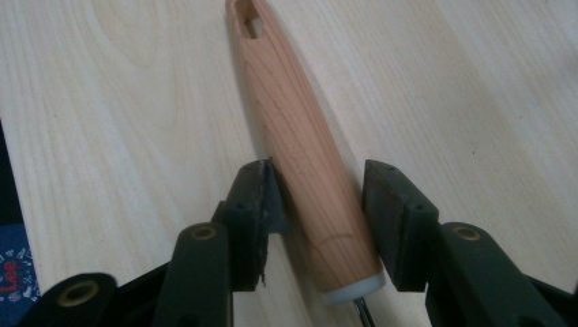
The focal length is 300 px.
how far away is the wooden handle at pixel [300, 164] from the point at [304, 181]
Measure in inches. Use a full sentence. Answer "can't see it" if you can't see it.
The wooden handle at pixel [300, 164] lies at a distance from the point at [304, 181] of about 0.2 inches.
What's the camera's distance to the point at [554, 82]? Measure in inches. Use a full sentence.
The distance from the camera to the point at [554, 82] is 4.8 inches.
Estimate how far from the lens the point at [537, 78] is. Measure in inches. Use a full sentence.
Along the camera's viewing axis, the point at [537, 78] is 4.9 inches out.
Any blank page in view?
no
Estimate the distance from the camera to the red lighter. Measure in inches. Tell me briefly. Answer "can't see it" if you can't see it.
can't see it
